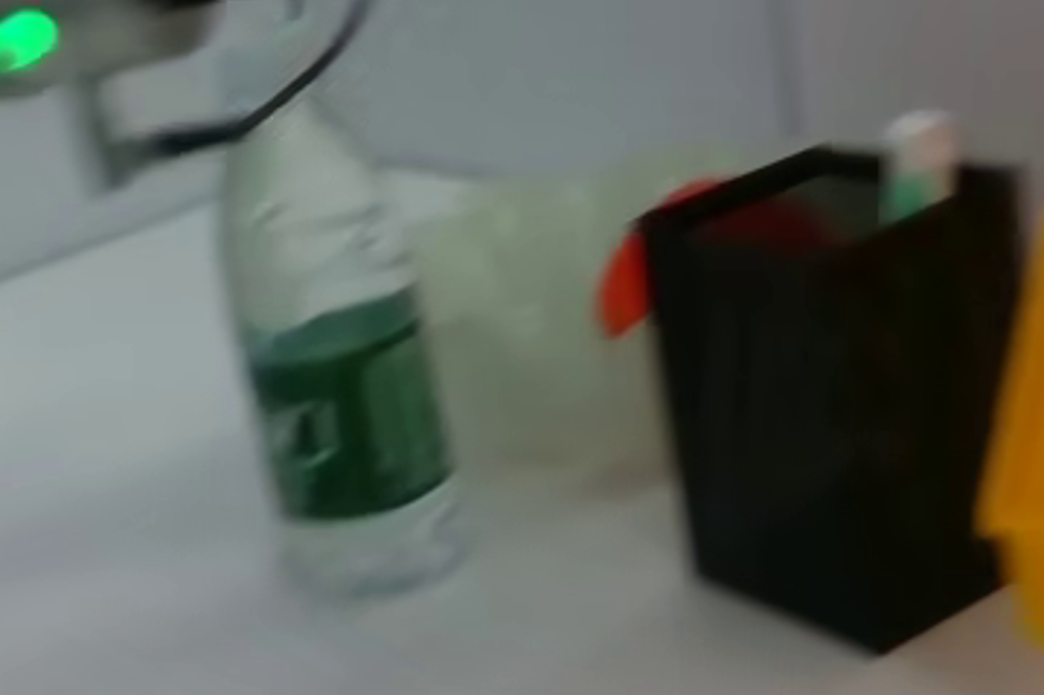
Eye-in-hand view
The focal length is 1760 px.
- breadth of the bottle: 55 millimeters
